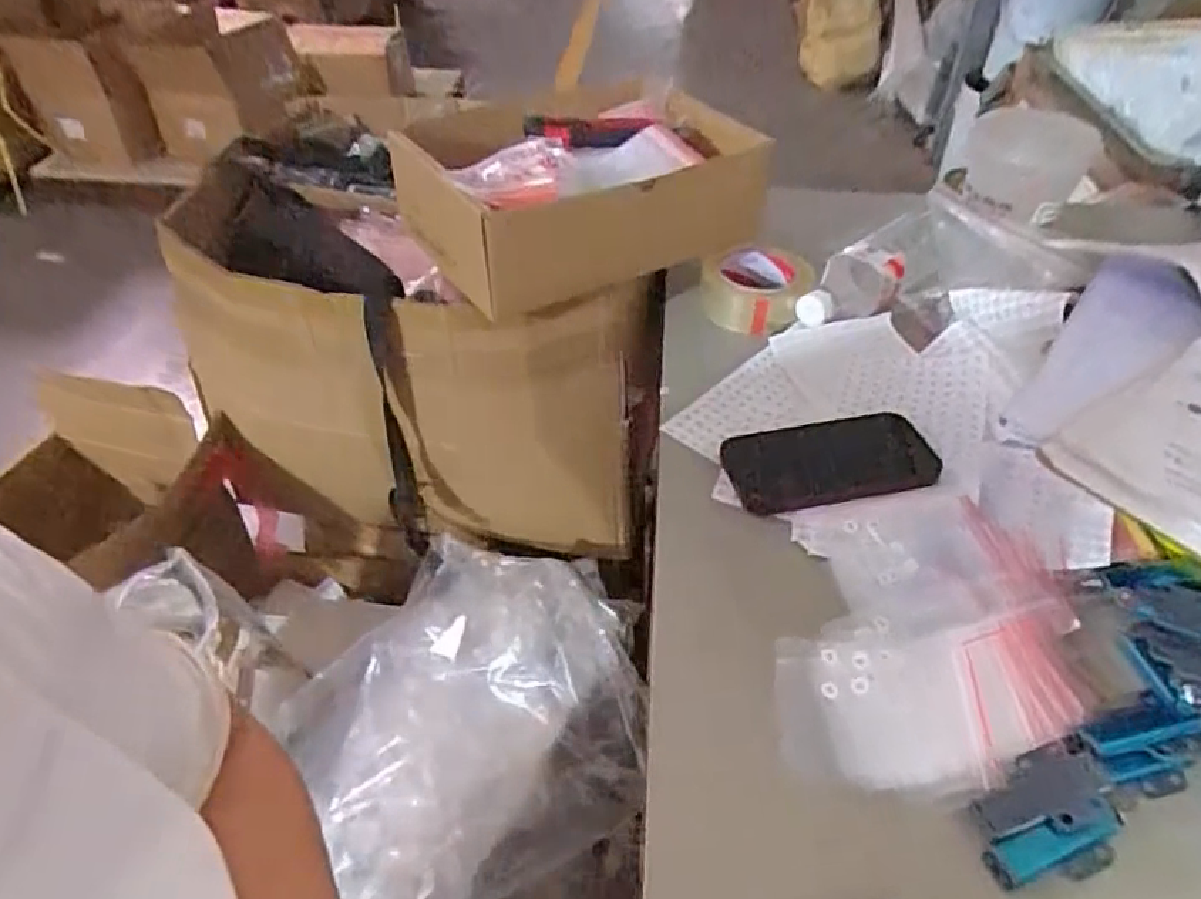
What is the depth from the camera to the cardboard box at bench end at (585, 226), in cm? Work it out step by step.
Opposite edges: (417, 236), (764, 134)
Actual size parallel to the image plane ≈ 35.2 cm
Size in the image = √((764 − 417)² + (236 − 134)²) = 362 px
Focal length ≈ 810 px
Depth = focal length × actual size ÷ size in the image = 810 × 35.2 ÷ 362 = 78.8 cm
